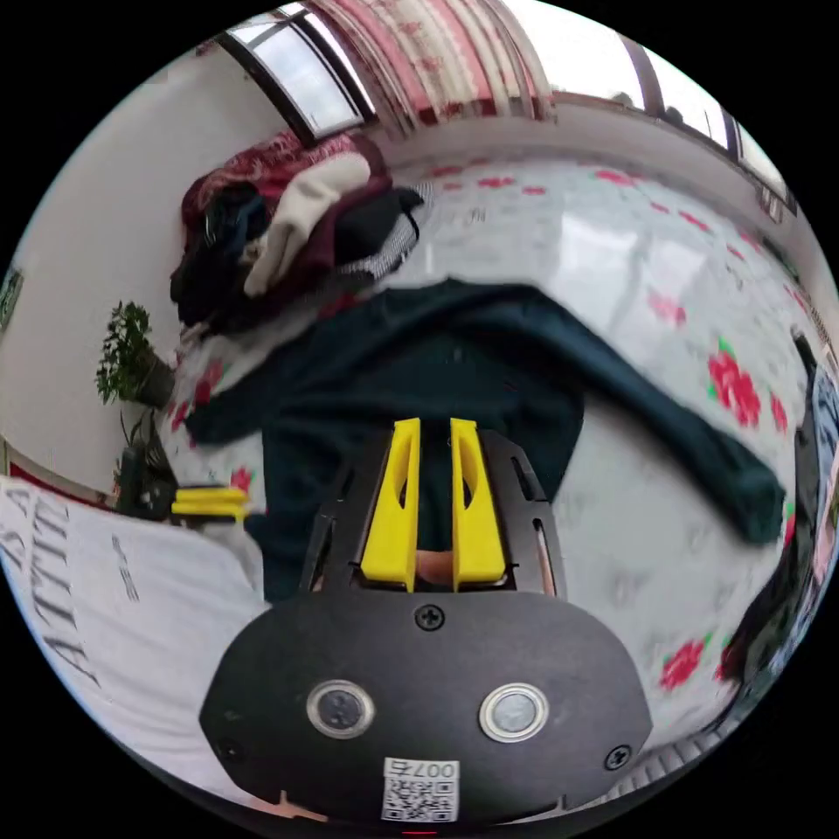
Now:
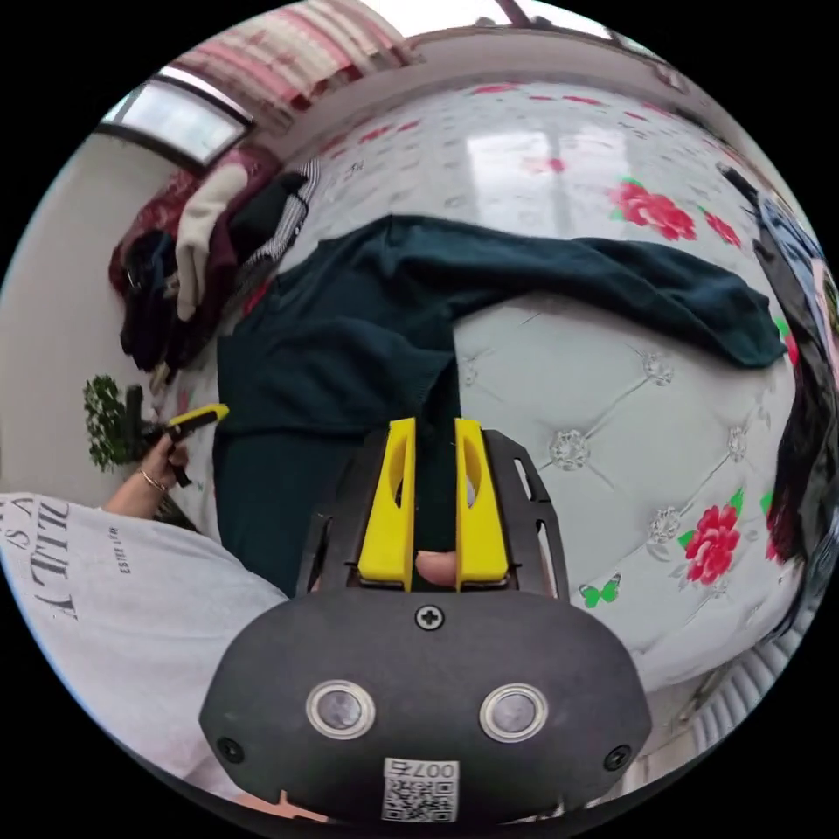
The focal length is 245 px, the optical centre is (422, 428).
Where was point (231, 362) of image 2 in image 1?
[295, 373]
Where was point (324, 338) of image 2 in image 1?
[434, 416]
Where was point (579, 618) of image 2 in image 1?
on the gripper
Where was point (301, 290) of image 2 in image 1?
[404, 335]
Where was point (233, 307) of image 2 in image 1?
[306, 304]
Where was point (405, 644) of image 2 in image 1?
on the gripper
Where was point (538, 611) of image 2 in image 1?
on the gripper
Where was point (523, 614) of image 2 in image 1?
on the gripper
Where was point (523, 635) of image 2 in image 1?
on the gripper
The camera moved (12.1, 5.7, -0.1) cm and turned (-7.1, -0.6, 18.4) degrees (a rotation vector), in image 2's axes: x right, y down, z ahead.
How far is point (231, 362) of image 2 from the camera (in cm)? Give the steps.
Match in image 1: (295, 373)
Lens distortion: too large to triangulate
Depth by eye ≈ 36.5 cm
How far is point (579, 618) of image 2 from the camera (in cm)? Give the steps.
Match in image 1: it moves with the camera, so can't triangulate
Depth by eye ≈ 4.0 cm
